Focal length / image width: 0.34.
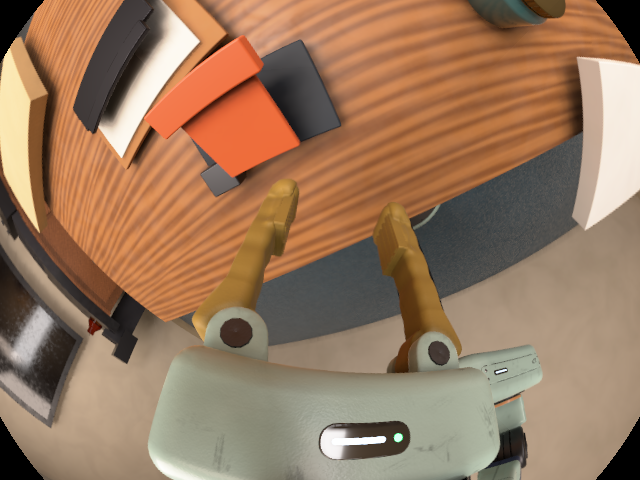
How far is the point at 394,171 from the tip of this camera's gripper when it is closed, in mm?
146

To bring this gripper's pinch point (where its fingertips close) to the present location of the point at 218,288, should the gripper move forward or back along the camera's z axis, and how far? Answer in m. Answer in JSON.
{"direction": "back", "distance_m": 0.068}

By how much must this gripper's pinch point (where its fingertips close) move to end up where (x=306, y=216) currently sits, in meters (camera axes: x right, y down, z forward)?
(-0.029, -0.014, 0.156)

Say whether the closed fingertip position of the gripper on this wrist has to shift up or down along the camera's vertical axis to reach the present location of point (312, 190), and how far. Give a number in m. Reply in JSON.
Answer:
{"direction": "up", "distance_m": 0.043}

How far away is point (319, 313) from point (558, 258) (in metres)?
2.232

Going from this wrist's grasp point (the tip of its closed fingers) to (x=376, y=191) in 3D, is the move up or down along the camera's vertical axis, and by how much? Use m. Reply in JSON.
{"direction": "up", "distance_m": 0.042}

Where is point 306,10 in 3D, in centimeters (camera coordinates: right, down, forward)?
(-1.3, -22.3, 13.0)

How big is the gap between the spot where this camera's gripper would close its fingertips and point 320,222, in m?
0.161

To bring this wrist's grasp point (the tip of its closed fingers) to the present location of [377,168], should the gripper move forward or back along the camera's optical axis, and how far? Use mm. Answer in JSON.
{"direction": "forward", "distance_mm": 106}

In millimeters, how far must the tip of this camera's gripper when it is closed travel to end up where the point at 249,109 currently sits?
110

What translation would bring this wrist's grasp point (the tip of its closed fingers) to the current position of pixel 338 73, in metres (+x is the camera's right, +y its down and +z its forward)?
(0.007, -0.149, 0.041)

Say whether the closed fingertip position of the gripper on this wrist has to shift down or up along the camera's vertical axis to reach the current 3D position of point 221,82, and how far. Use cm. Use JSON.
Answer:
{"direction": "up", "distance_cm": 8.9}

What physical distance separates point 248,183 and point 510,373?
448 millimetres

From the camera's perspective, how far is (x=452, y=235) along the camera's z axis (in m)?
1.239

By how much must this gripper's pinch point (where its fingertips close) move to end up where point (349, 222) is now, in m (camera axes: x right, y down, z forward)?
(0.028, -0.006, 0.158)

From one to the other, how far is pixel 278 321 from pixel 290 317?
165mm

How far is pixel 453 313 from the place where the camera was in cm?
150.7

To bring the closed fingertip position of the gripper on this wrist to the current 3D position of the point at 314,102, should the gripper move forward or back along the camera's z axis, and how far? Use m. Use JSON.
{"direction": "forward", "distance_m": 0.050}

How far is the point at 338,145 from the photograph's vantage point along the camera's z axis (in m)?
0.227

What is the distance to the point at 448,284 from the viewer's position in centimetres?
154.6
